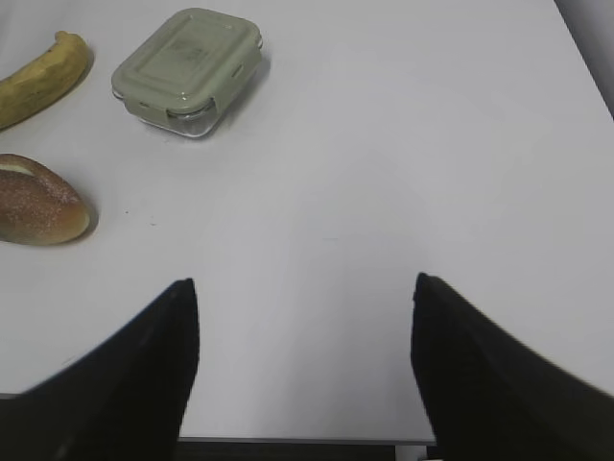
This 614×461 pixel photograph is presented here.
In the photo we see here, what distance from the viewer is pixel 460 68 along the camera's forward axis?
507 millimetres

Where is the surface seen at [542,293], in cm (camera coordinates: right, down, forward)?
(17.5, 6.0, 35.6)

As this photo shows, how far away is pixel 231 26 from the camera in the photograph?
46.7 cm

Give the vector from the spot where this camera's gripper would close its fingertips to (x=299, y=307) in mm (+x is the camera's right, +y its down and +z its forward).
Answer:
(-6, 47, 237)

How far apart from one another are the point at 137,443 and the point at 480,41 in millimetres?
553

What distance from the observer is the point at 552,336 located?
1.108 ft

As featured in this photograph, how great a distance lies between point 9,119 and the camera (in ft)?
1.536

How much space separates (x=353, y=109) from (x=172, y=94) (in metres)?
0.177

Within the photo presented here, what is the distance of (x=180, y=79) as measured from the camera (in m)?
0.426

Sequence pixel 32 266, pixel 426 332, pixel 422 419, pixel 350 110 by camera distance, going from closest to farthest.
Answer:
1. pixel 426 332
2. pixel 422 419
3. pixel 32 266
4. pixel 350 110

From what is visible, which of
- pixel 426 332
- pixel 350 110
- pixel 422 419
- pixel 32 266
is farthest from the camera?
pixel 350 110

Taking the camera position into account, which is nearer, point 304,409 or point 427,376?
point 427,376

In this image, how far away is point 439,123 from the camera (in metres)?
0.462

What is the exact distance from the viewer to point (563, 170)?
0.422 meters

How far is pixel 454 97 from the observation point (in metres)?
0.482

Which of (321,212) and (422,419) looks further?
(321,212)

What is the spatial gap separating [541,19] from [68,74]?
1.740ft

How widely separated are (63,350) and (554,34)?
57.9 centimetres

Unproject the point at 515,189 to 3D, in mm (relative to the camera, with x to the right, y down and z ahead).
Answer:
(180, -20, 412)

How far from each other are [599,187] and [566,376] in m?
0.395

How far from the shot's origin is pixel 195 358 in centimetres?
11.7

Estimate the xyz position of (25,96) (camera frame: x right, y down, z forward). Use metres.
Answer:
(-0.280, -0.115, 0.468)

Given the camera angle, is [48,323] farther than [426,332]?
Yes

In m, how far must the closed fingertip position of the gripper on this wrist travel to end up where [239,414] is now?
0.229

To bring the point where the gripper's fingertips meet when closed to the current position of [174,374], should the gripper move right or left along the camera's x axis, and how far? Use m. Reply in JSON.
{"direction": "left", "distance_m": 0.028}

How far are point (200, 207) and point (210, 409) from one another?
0.557ft

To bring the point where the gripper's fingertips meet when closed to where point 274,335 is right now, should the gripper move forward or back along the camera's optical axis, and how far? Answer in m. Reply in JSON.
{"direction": "forward", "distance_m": 0.225}
